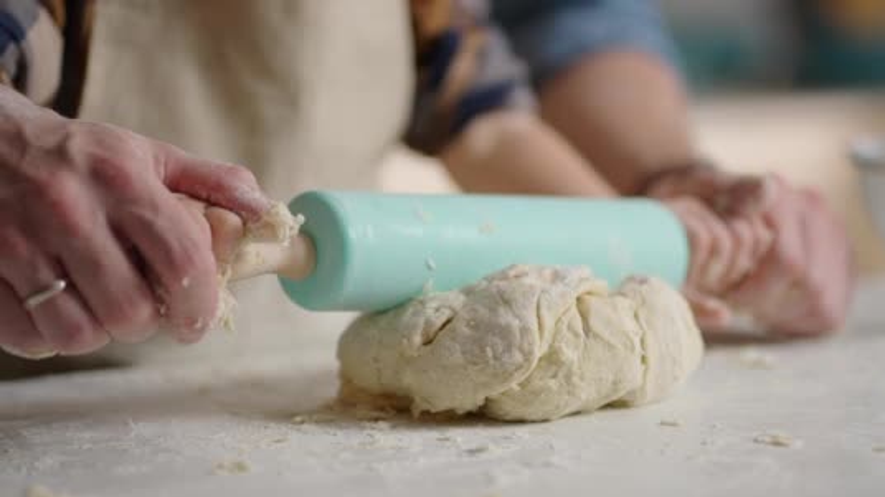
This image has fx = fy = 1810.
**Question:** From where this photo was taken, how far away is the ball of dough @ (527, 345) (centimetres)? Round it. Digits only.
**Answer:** 80

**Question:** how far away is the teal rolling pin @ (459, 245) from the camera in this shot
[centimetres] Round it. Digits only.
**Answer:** 85

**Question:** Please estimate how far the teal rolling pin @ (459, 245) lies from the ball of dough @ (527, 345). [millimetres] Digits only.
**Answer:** 77

